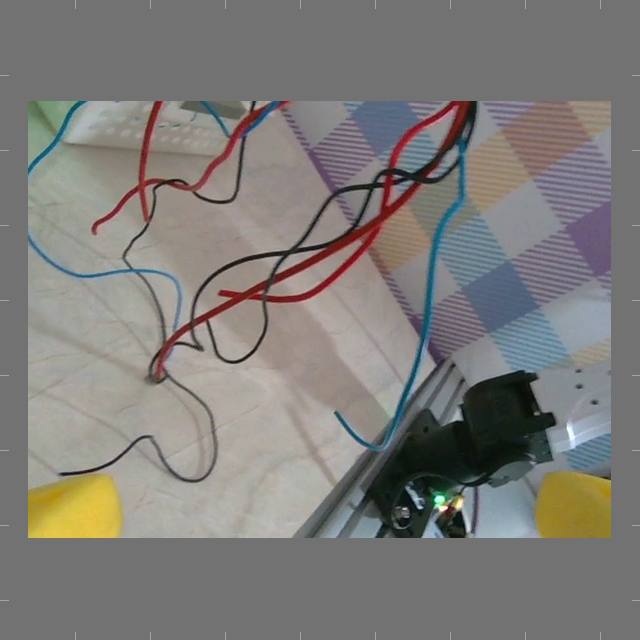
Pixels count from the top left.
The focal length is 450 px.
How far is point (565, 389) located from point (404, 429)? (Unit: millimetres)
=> About 183 millimeters.
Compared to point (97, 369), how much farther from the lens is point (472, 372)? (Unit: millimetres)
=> About 490 millimeters.
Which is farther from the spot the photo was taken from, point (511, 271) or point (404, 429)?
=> Point (511, 271).
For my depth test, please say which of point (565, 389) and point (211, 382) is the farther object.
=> Point (565, 389).
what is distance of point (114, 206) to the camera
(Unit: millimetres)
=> About 340 millimeters.
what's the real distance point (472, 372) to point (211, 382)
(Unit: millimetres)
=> About 548 millimeters.
